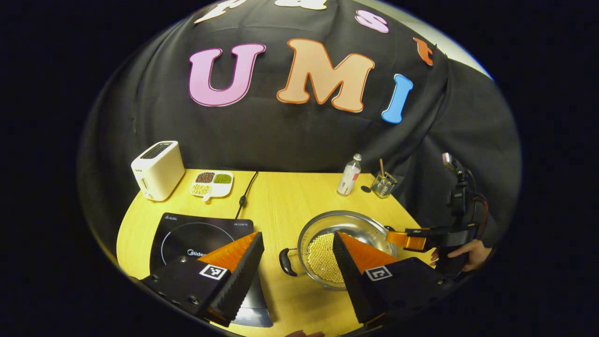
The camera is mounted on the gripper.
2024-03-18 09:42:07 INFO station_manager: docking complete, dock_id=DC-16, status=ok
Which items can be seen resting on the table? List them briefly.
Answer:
Cooktop, metal pan, bottle, white appliance, divided dish, glass container
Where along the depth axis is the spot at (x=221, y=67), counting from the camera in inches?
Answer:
13.2
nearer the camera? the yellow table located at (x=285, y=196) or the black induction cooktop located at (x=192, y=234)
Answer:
black induction cooktop
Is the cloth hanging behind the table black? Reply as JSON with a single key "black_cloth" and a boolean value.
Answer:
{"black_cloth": true}
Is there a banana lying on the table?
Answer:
No, there is no banana on the table.
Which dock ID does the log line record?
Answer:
DC-16
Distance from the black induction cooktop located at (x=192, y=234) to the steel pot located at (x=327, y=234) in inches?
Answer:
13.5
